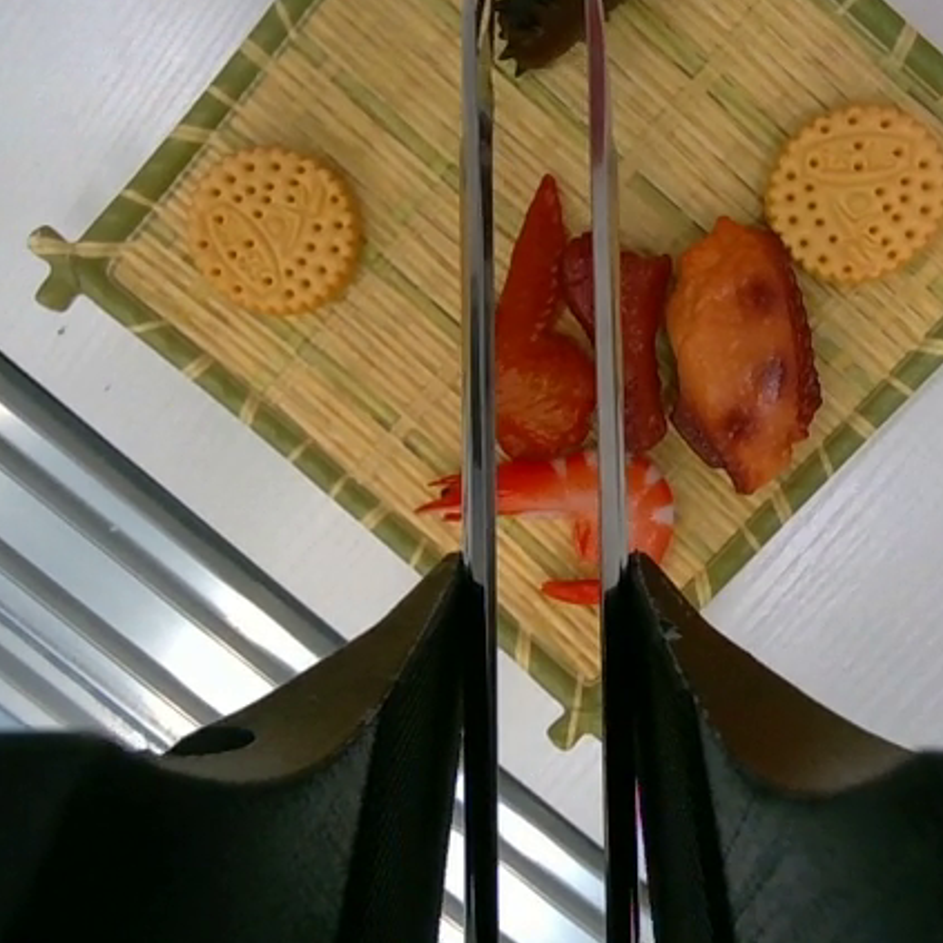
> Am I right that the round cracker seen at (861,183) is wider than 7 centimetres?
nope
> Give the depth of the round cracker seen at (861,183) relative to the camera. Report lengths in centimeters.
23.5
